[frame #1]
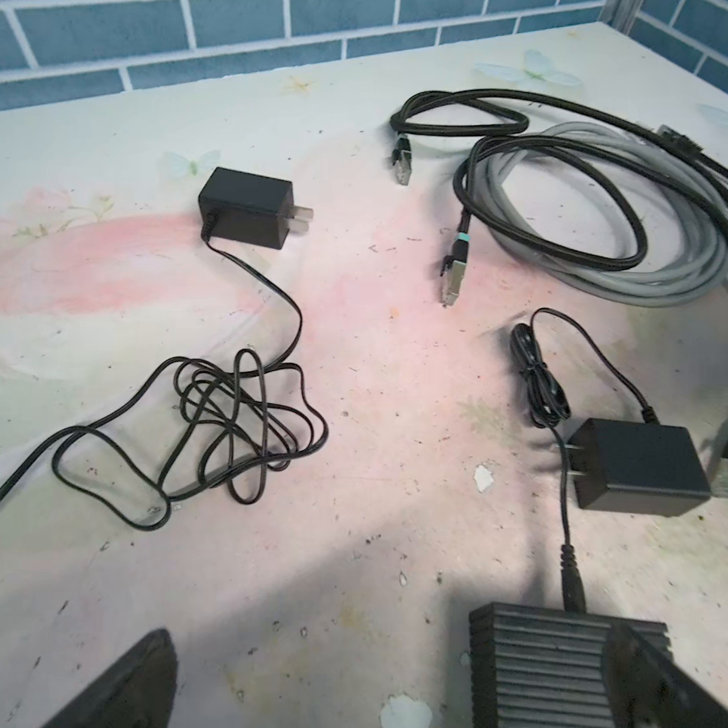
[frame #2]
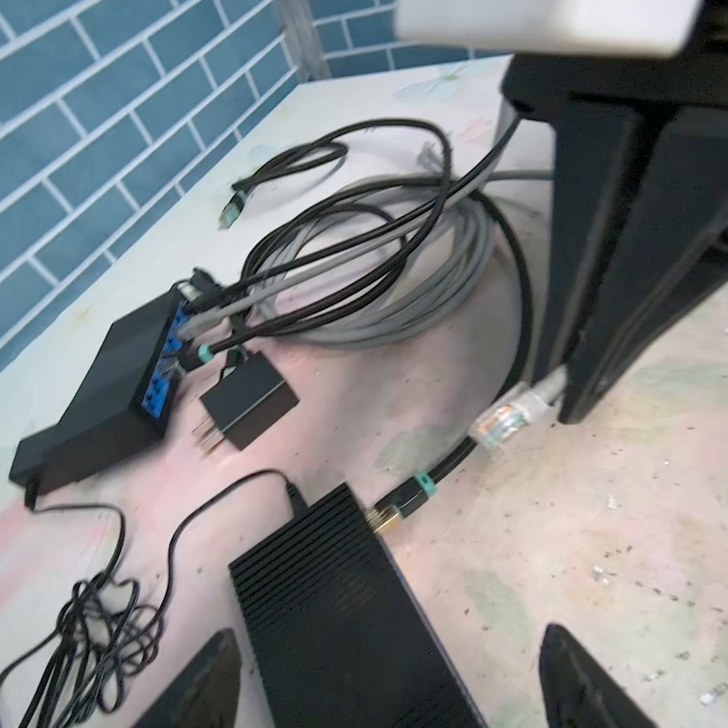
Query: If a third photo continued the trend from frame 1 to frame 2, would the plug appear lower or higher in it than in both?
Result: Lower.
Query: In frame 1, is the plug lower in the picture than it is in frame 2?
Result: No.
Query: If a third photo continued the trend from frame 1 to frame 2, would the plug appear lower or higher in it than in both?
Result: Lower.
